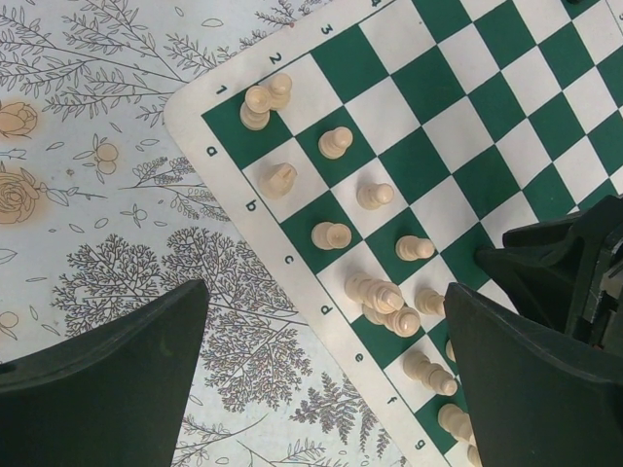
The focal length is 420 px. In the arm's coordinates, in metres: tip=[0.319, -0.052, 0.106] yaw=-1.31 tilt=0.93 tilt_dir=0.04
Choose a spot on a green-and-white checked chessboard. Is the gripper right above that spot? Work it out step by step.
Green-and-white checked chessboard: pixel (485, 92)
Spot straight below the gripper: (283, 274)
Error right in the picture ≈ 0.133 m
Error up in the picture ≈ 0.120 m
Picture right, in the arm's axes = (cos(yaw), sin(yaw)) = (cos(-1.31), sin(-1.31)) = (0.258, -0.966)
Picture up, in the arm's axes = (-sin(yaw), cos(yaw)) = (0.966, 0.258)
Move = error right × picture right + error up × picture up = 0.133 × (0.258, -0.966) + 0.120 × (0.966, 0.258) = (0.150, -0.098) m
Target = tip + move = (0.319, -0.052) + (0.150, -0.098) = (0.469, -0.150) m
Length of the move = √(0.150² + (-0.098)²) = 0.179 m
Lined up (within 0.02 m)? 0.179 ≥ 0.02, so no
